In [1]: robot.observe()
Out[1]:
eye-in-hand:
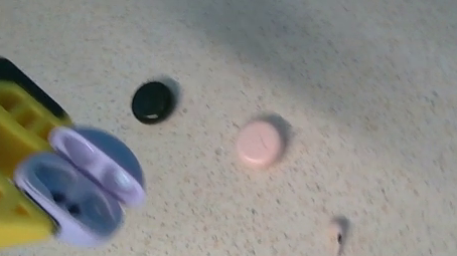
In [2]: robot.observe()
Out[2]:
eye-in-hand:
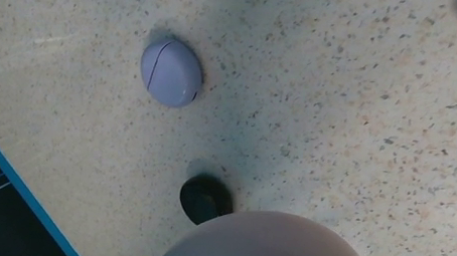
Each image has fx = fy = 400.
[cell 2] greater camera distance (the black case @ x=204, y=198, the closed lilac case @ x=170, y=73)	the black case
